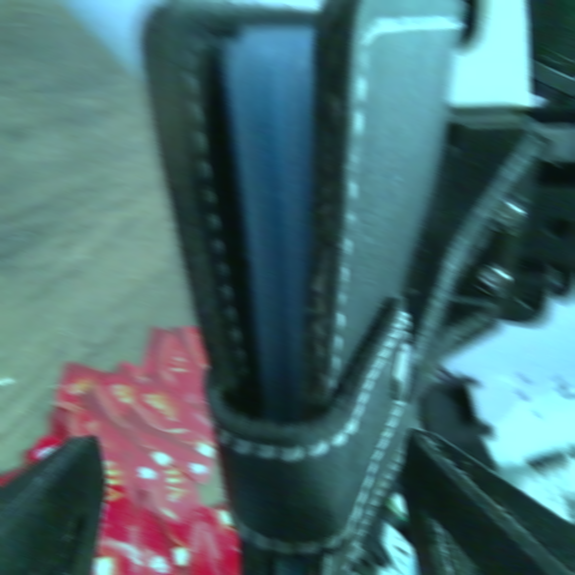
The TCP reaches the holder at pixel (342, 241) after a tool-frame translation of 0.9 cm to the right, 5.6 cm up and 2.6 cm back.
